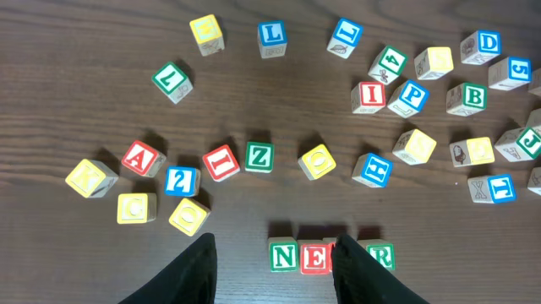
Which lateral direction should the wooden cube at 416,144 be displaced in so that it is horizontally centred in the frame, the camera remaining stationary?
left
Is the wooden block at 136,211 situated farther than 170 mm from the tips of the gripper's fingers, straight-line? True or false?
true
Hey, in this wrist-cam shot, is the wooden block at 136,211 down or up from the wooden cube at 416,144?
down
